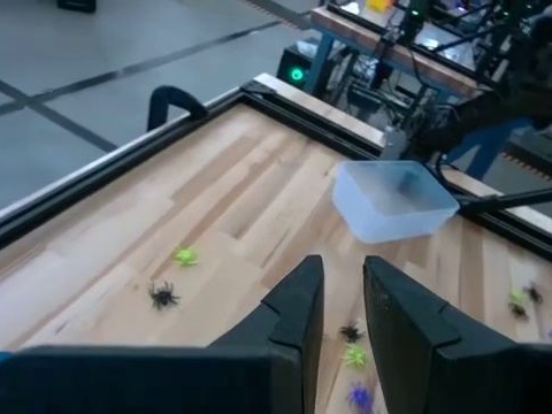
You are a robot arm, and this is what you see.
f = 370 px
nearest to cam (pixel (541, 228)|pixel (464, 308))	pixel (464, 308)
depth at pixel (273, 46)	378.2 centimeters
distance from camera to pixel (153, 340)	37.3 centimeters
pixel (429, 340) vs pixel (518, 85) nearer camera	pixel (429, 340)
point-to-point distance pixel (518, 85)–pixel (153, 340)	49.1 centimeters
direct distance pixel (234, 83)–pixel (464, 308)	270.7 centimeters
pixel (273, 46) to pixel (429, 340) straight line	406.9 centimeters
